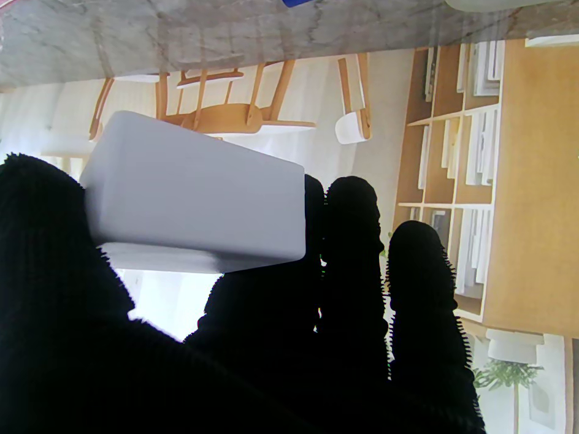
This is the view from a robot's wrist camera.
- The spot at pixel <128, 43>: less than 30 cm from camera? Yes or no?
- no
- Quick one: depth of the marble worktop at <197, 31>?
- 45.6 cm
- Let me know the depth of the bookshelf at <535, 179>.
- 40.1 cm
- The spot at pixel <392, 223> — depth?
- 45.1 cm
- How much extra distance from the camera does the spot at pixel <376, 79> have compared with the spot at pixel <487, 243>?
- 8.9 cm
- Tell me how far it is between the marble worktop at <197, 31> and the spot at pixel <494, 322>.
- 53.0 cm
